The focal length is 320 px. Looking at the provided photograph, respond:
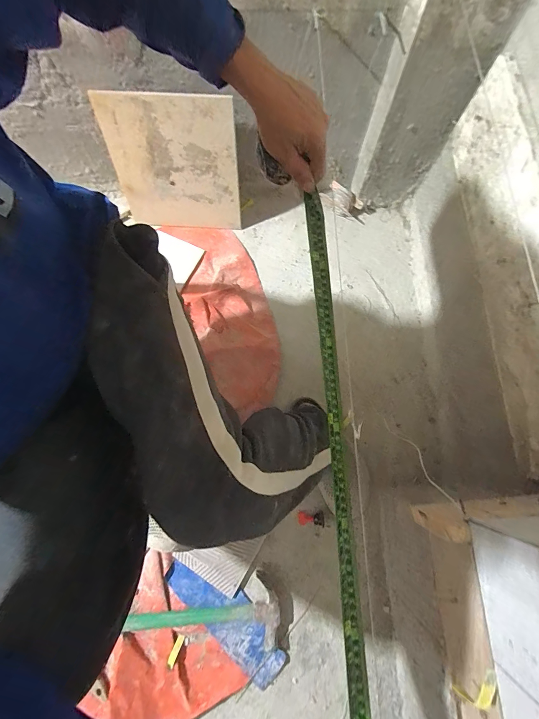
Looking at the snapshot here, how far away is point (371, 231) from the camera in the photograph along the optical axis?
92.2cm

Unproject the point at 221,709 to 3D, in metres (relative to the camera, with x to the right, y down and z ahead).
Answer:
(-0.092, 0.670, 0.611)

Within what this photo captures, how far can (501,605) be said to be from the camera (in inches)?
11.93

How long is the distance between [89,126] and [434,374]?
0.99 meters

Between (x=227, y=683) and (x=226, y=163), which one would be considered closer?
(x=227, y=683)

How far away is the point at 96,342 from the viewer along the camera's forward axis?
0.38m

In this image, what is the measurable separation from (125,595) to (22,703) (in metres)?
0.12

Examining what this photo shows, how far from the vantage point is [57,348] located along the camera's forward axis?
35.5 cm

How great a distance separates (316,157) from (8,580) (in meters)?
0.54

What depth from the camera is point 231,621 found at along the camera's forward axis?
0.64 metres

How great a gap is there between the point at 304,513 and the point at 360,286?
1.930 feet

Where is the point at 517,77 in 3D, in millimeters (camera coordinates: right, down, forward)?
(409, -464, 525)

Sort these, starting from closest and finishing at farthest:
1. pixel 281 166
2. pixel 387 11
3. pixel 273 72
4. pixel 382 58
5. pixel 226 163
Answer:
pixel 273 72
pixel 281 166
pixel 387 11
pixel 382 58
pixel 226 163

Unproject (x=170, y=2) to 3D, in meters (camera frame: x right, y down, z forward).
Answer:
(-0.095, -0.341, 0.305)

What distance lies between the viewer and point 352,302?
2.817 feet

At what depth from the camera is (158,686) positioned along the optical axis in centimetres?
60.5

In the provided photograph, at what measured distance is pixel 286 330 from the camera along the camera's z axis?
84.0 cm

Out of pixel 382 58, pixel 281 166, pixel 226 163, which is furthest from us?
pixel 226 163

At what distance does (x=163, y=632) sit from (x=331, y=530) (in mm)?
391

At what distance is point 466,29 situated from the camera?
535 mm

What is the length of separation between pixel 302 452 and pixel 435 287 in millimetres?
618

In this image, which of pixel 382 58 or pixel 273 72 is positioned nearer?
pixel 273 72
